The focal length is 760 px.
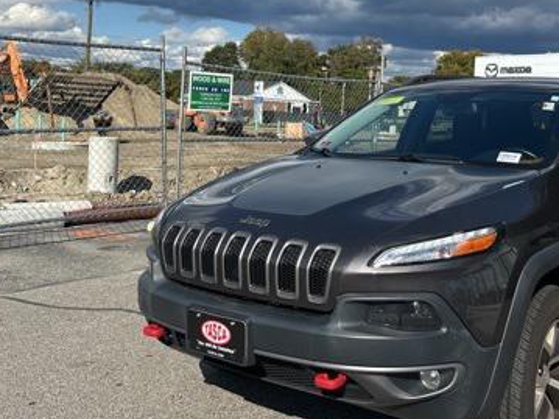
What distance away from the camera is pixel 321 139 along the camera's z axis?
478 cm

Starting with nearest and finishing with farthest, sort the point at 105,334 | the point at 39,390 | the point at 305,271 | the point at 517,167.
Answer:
the point at 305,271
the point at 517,167
the point at 39,390
the point at 105,334

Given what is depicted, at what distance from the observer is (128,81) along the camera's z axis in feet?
104

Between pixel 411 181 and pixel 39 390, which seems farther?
pixel 39 390

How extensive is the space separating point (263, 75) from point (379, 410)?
8.54 metres

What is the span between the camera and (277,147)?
66.1 ft

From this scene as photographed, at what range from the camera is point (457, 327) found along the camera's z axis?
285 centimetres

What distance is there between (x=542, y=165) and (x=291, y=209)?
4.23 ft

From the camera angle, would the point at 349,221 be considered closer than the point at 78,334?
Yes

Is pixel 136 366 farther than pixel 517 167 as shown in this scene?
Yes

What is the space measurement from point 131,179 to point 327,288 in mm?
12634

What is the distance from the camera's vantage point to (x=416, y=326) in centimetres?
286

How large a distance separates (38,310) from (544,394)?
3808 mm

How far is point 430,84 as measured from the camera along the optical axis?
4877 mm

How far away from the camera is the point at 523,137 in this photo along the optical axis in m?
3.89

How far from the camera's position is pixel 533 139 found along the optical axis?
12.6 ft

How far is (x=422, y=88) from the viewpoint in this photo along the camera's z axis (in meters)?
4.85

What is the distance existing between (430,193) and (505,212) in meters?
0.34

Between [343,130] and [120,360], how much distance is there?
1945 mm

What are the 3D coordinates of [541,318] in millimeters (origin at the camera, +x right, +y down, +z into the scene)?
(1102, 462, 3131)

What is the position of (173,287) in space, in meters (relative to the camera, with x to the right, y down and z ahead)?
(-0.47, 0.35, 3.53)

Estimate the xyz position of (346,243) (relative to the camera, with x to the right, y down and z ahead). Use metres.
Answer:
(0.26, 0.13, 2.95)

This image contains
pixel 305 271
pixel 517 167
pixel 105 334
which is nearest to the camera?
pixel 305 271
